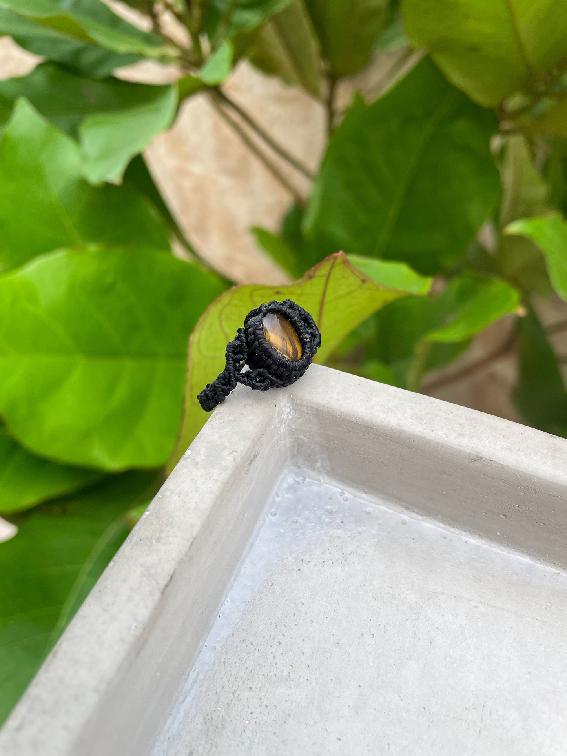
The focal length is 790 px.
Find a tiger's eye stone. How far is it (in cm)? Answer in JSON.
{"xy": [281, 336], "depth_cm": 12.9}
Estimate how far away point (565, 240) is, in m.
0.180
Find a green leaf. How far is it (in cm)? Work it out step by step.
Location: (310, 292)
Opposite edges: (187, 376), (364, 276)
Apparent span = sqrt((364 - 187)^2 + (376 - 276)^2) = 203 px
Real span ≈ 4.1 cm
Distance = focal length * real span / apparent span = 790 * 4.1 / 203 = 16.0 cm
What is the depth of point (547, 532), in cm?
12.5
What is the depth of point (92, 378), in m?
0.211
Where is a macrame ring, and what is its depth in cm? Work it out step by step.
Location: (264, 354)
Opposite edges: (200, 403), (310, 316)
Apparent span = sqrt((310 - 200)^2 + (403 - 316)^2) = 140 px
Real span ≈ 2.3 cm
Distance = focal length * real span / apparent span = 790 * 2.3 / 140 = 13.0 cm
